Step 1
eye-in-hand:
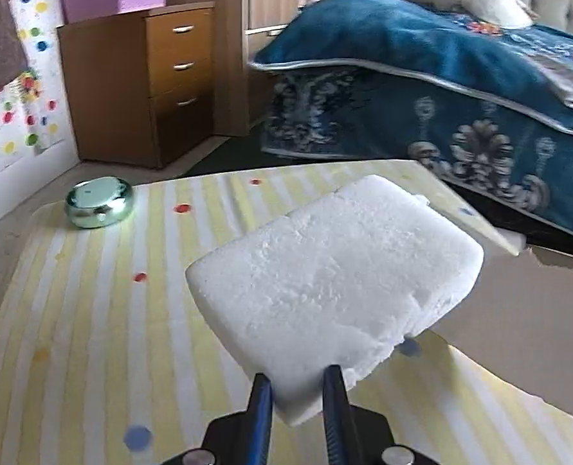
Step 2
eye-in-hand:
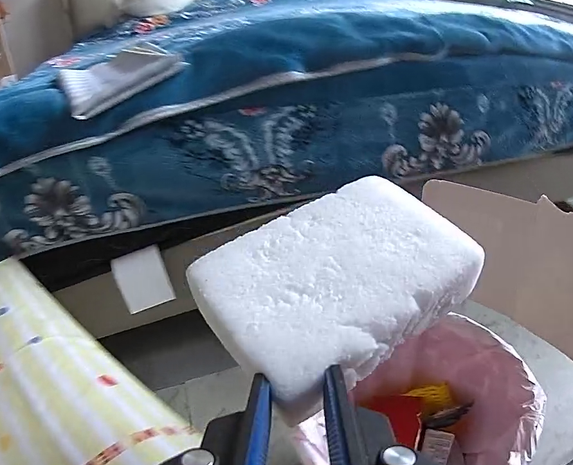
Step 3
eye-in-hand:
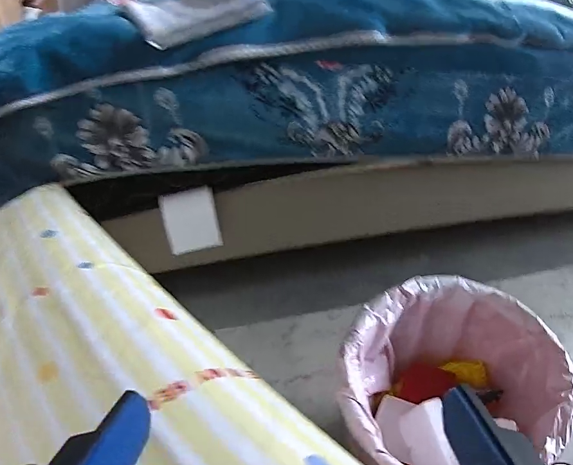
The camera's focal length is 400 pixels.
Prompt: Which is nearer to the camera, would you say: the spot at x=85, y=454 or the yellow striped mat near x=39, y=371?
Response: spot at x=85, y=454

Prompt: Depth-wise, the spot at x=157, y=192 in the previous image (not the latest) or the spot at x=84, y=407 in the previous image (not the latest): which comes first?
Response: spot at x=84, y=407 in the previous image (not the latest)

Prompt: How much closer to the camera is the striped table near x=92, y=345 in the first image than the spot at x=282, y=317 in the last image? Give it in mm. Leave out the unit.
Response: 544

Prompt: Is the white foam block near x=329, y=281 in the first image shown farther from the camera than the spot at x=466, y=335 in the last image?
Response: No

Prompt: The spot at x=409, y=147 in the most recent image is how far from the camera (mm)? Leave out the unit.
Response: 577

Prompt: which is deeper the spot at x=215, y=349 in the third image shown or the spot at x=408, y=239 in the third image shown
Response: spot at x=408, y=239 in the third image shown

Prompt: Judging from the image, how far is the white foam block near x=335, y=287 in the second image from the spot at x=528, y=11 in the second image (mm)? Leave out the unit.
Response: 2290

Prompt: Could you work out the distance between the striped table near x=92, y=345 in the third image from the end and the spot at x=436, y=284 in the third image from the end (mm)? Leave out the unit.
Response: 200

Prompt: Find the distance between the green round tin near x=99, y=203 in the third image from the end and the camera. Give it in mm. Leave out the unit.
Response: 322

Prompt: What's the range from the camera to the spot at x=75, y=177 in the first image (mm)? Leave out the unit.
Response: 1372

